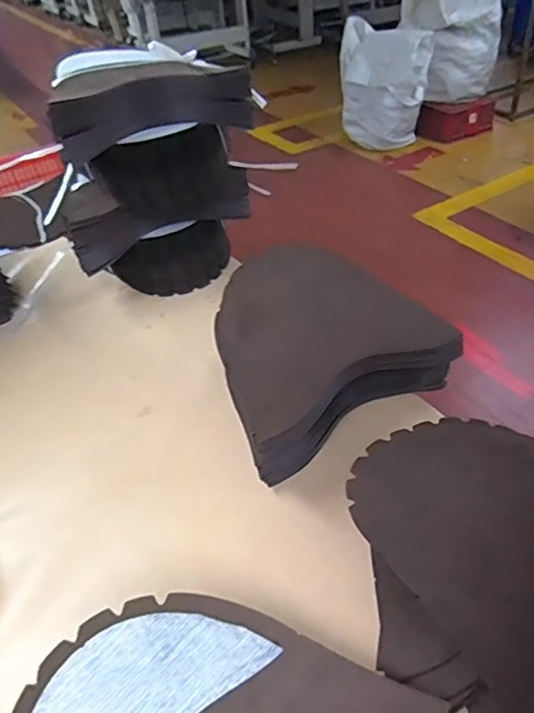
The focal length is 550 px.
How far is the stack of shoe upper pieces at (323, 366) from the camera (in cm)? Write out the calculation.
Opposite edges: (252, 460), (462, 335)
Real span ≈ 27.3 cm
Apparent span = √((462 - 252)² + (460 - 335)²) = 244 px
Distance from the camera = focal length · real span / apparent span = 550 · 27.3 / 244 = 61.5 cm
